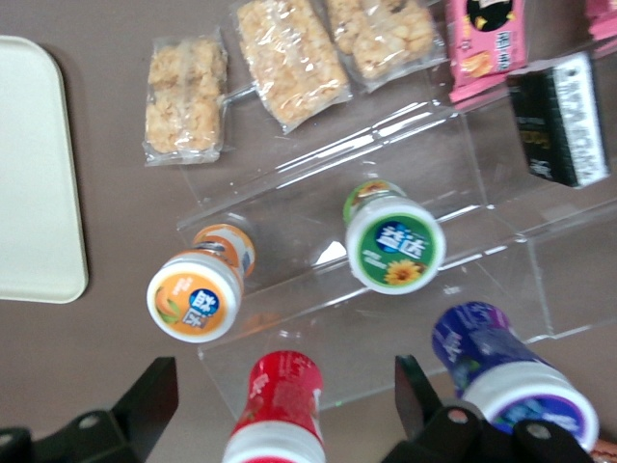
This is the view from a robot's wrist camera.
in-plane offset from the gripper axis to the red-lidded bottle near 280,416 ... left 8 millimetres and down 50 millimetres
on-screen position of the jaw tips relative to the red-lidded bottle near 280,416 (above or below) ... above
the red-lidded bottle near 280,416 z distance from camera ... 198 millimetres
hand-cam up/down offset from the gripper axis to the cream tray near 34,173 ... up 84 millimetres
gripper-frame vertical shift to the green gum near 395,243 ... up 40 millimetres
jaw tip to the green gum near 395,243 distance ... 90 millimetres
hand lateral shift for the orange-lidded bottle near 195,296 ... left 60 millimetres
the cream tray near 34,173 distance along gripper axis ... 232 millimetres
